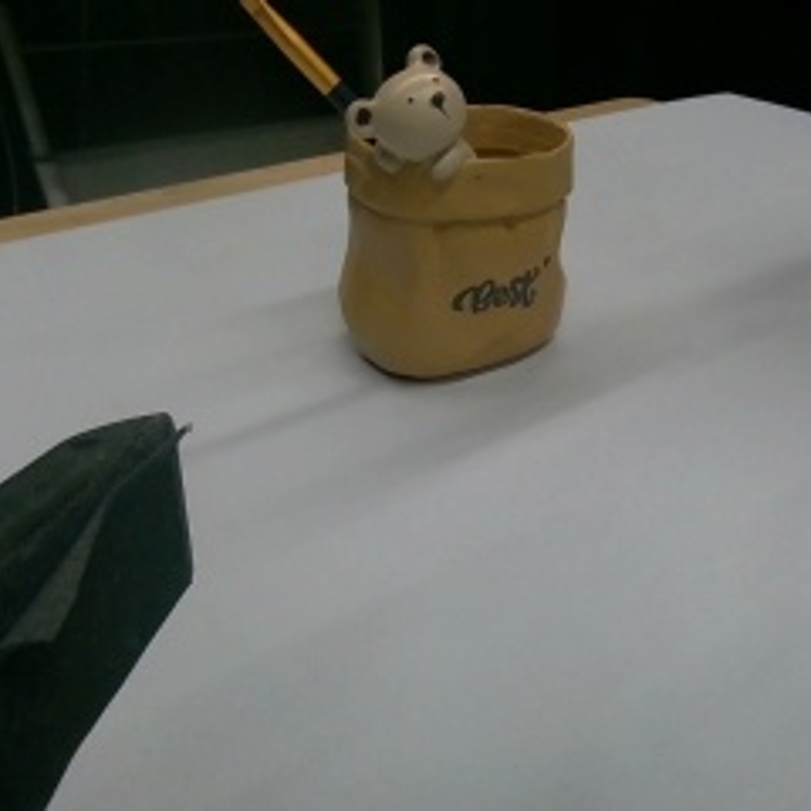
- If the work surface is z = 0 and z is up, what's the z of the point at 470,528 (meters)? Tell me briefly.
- Measured up from the work surface, the point at 470,528 is at 0.000 m.
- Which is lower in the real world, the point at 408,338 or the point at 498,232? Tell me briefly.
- Of the point at 408,338 and the point at 498,232, the point at 408,338 is lower.
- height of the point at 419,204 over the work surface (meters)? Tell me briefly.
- Measured up from the work surface, the point at 419,204 is at 0.065 m.
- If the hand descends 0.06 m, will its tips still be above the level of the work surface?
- yes
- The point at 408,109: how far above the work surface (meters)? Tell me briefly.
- The point at 408,109 is 0.094 m above the work surface.
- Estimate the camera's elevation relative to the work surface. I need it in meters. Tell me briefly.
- The lens's height over the work surface is 0.143 m.
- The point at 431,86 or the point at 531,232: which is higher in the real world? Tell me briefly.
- Of the point at 431,86 and the point at 531,232, the point at 431,86 is higher.
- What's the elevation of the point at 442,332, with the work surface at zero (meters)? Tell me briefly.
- Relative to the work surface, the height of the point at 442,332 is 0.021 m.
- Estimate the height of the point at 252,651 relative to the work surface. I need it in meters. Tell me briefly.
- The point at 252,651 is 0.000 m above the work surface.
